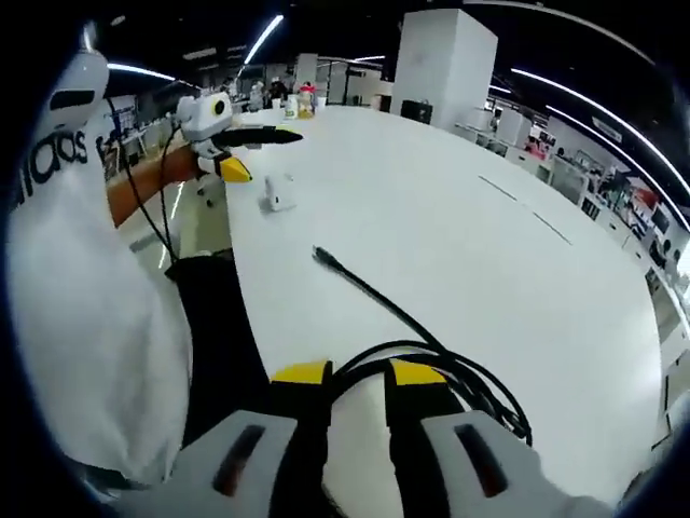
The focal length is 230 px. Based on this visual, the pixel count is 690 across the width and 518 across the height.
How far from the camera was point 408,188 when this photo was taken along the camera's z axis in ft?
1.239

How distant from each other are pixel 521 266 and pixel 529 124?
2.708 meters

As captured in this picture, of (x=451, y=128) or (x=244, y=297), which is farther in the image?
(x=451, y=128)

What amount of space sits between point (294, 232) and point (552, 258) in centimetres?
40.7

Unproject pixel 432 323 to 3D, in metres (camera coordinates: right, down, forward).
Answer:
(0.064, 0.051, 0.182)

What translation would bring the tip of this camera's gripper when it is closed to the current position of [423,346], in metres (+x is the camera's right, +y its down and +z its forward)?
(0.039, 0.008, 0.034)

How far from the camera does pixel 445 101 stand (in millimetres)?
2277

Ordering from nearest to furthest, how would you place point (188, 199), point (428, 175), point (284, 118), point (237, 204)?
point (237, 204) < point (428, 175) < point (284, 118) < point (188, 199)

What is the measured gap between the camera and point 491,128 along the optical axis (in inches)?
86.58

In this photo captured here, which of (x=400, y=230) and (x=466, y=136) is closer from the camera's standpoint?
(x=400, y=230)

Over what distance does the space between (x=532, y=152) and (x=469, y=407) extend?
10.543 ft

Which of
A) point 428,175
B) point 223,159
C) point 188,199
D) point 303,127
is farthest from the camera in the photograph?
point 188,199

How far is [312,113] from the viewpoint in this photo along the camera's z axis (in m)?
0.908

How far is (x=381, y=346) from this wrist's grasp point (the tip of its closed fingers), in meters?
0.033

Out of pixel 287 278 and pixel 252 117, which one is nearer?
pixel 287 278

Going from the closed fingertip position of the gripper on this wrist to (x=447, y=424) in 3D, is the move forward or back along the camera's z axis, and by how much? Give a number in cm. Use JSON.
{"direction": "back", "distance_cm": 7.4}

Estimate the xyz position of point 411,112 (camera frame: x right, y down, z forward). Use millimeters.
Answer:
(717, -2027, 2522)

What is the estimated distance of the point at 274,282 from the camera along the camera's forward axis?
197mm

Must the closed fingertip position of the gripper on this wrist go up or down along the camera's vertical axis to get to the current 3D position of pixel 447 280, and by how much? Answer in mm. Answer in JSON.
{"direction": "up", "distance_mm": 38}

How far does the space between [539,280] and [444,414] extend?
0.284 m

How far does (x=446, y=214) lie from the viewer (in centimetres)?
32.7

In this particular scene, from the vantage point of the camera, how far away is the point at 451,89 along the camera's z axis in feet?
7.064

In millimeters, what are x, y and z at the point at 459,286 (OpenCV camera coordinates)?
(104, 24, 217)

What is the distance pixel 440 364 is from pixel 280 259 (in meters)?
0.174

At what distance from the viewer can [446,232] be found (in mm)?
287

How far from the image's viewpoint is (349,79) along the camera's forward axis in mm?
5481

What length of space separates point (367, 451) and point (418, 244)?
0.718 ft
